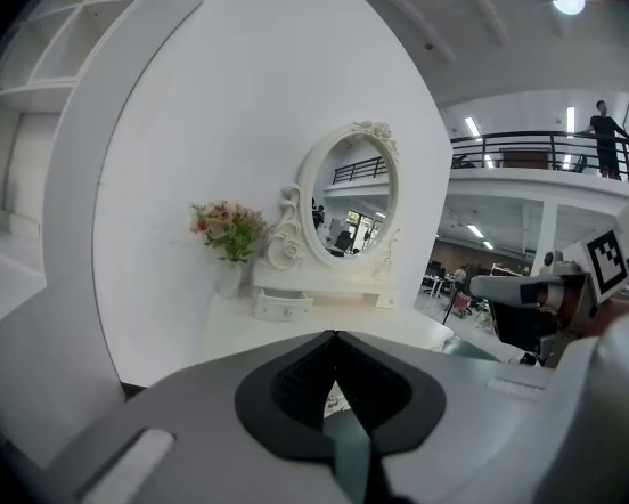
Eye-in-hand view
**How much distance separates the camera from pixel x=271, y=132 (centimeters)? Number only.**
54.9

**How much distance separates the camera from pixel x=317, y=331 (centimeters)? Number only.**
48.6

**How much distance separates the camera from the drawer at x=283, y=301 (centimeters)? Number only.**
48.9

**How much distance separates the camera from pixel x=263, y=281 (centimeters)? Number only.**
53.8

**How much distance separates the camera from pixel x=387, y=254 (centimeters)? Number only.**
86.9

